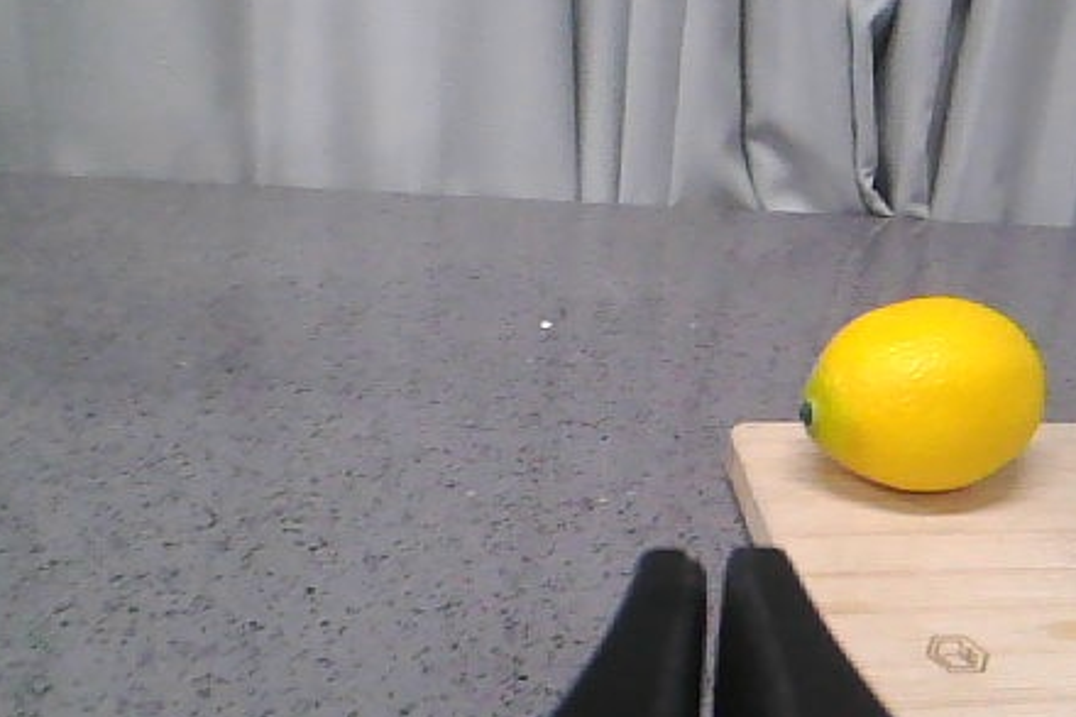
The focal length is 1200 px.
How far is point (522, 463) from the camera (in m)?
0.453
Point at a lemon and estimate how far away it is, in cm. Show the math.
Position in the image: (923, 400)
Endpoints: (805, 393), (1042, 393)
Apparent size = 1042 − 805 = 237 px
Real size ≈ 8.0 cm
Depth = focal length × real size / apparent size = 1200 × 8.0 / 237 = 40.5 cm
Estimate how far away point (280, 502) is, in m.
0.413
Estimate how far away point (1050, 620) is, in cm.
36.0
